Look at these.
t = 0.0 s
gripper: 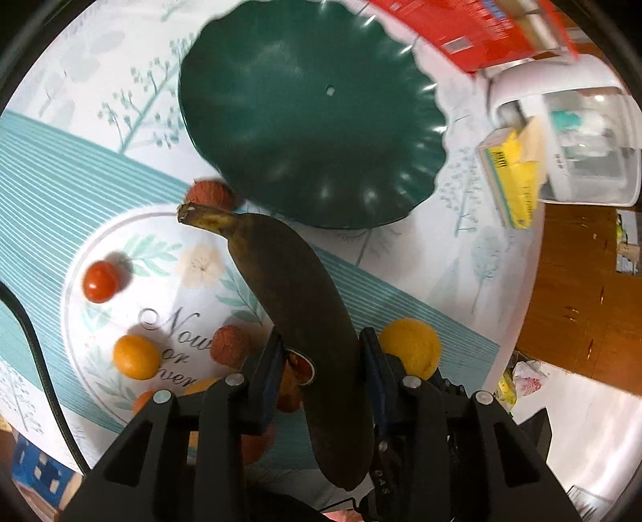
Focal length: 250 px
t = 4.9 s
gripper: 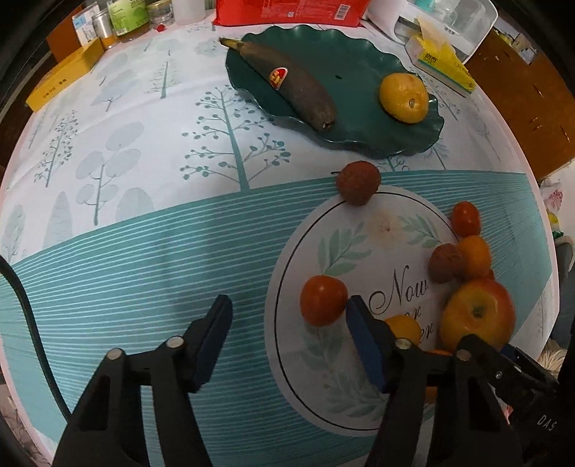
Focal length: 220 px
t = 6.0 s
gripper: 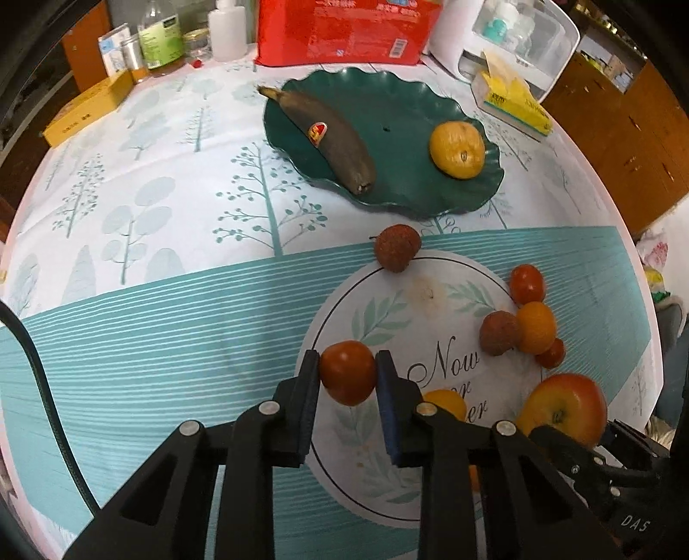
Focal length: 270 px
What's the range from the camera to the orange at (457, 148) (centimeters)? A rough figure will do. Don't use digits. nineteen centimetres
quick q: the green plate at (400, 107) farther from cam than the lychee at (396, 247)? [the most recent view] yes
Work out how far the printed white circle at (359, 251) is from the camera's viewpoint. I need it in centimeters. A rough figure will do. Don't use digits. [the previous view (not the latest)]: fifteen centimetres
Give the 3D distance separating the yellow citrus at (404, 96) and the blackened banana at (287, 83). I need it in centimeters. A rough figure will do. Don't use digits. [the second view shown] eleven centimetres
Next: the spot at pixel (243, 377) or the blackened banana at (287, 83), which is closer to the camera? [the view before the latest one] the spot at pixel (243, 377)
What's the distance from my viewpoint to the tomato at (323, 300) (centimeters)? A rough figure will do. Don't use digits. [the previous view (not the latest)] twelve centimetres
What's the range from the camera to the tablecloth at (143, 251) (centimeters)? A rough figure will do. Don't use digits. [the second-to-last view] thirteen centimetres
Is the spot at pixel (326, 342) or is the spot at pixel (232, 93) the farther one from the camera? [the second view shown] the spot at pixel (232, 93)
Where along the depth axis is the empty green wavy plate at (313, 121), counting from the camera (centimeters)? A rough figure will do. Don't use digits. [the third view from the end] sixteen centimetres
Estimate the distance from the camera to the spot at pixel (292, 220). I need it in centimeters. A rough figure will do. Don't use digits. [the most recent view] nineteen centimetres
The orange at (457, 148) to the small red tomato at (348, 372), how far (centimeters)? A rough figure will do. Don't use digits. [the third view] twenty centimetres
